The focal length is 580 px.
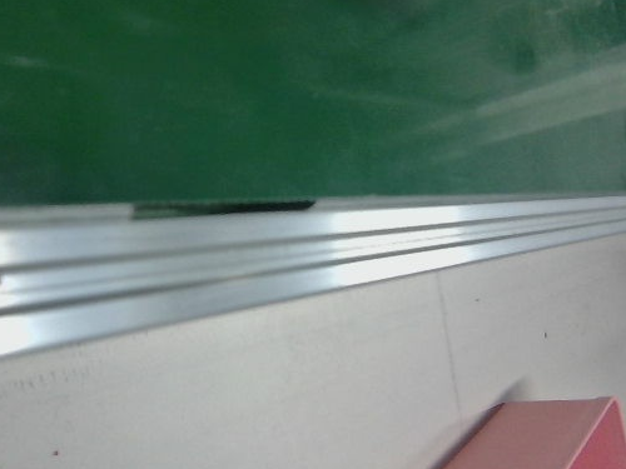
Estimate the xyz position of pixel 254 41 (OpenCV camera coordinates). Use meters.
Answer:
(-0.012, -0.041, 0.123)

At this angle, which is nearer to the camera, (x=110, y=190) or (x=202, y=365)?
(x=110, y=190)

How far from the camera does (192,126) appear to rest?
0.357ft

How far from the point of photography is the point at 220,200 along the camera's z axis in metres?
0.112

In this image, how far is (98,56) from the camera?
0.097 meters

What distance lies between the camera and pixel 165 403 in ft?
1.030

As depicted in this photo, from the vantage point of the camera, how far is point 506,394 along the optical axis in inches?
23.24

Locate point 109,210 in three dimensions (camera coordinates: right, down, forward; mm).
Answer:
(-34, -4, 96)

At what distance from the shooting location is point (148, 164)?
10.1 cm

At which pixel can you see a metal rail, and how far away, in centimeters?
(283, 257), 12.4 centimeters

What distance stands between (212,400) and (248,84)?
25.5cm

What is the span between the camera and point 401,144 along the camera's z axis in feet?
0.516

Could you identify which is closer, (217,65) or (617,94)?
(217,65)

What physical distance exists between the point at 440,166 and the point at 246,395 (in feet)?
0.761

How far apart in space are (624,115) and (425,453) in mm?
303

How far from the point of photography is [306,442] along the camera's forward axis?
384 millimetres

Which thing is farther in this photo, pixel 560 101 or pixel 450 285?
pixel 450 285

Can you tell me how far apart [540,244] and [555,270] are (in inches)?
21.55
